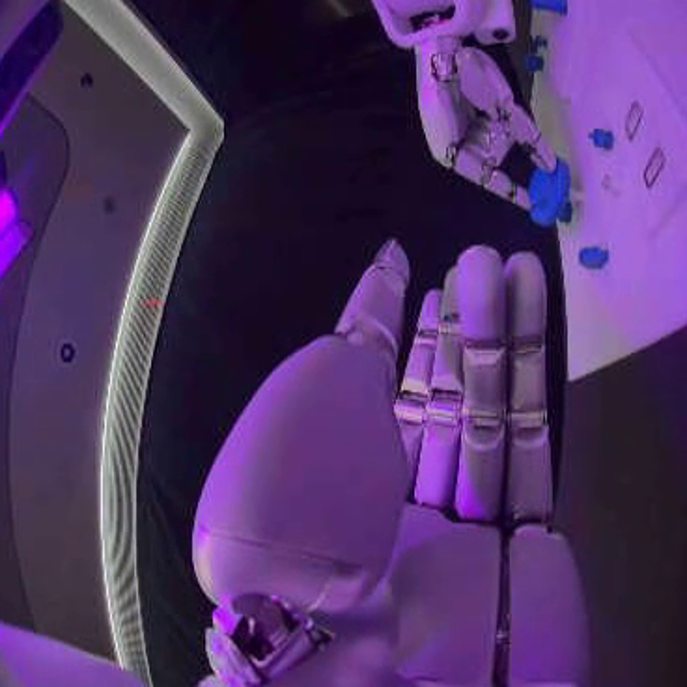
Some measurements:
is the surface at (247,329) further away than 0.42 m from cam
yes
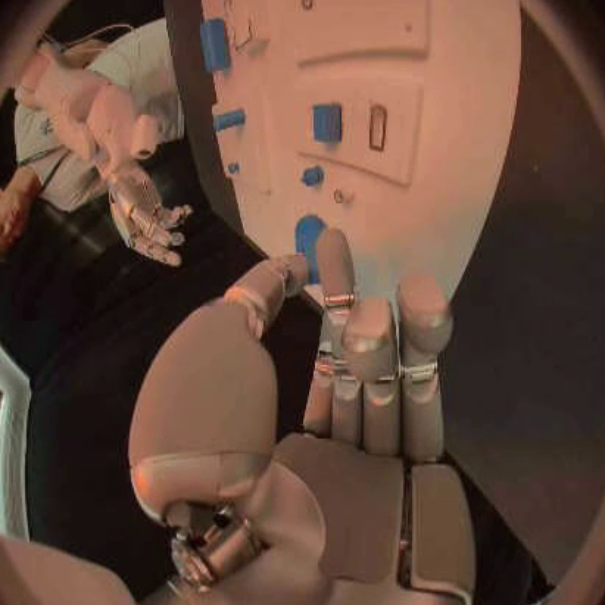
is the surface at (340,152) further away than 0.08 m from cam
yes
